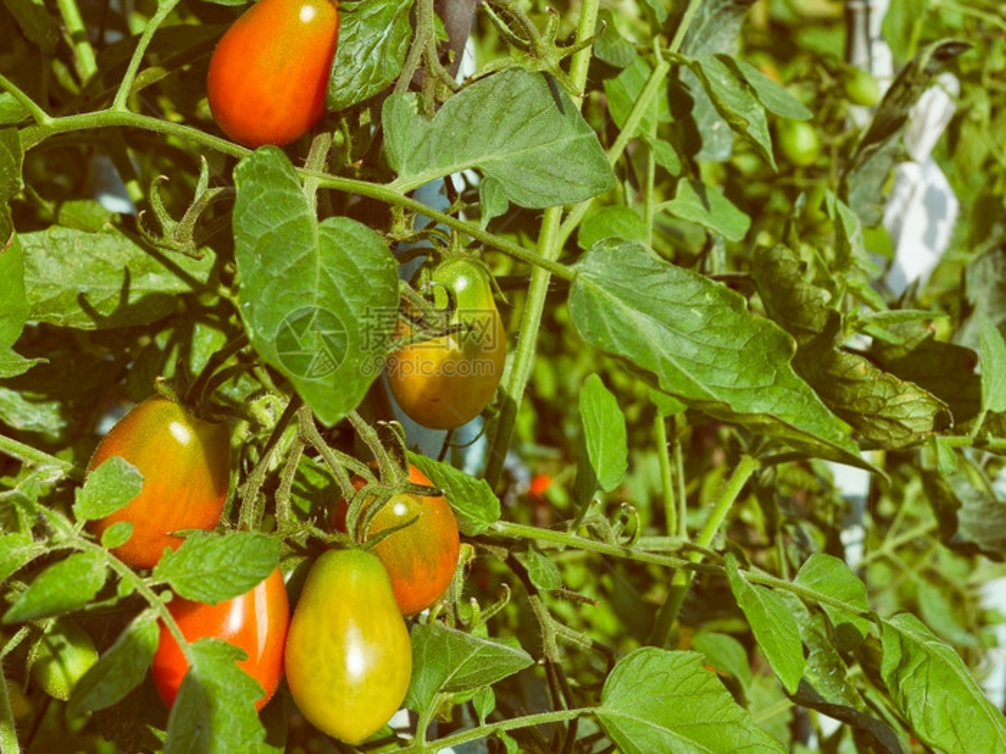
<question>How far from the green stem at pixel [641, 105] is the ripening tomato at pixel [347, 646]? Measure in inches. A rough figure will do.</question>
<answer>9 inches</answer>
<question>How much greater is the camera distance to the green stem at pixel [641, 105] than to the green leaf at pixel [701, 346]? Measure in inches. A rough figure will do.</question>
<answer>4 inches</answer>
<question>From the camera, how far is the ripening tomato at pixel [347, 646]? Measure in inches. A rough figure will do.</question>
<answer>15 inches</answer>
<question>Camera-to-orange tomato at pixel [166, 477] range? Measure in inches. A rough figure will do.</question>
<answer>16 inches</answer>
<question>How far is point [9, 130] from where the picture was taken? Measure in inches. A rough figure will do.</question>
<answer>16 inches</answer>
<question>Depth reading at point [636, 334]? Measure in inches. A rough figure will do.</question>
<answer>16 inches</answer>
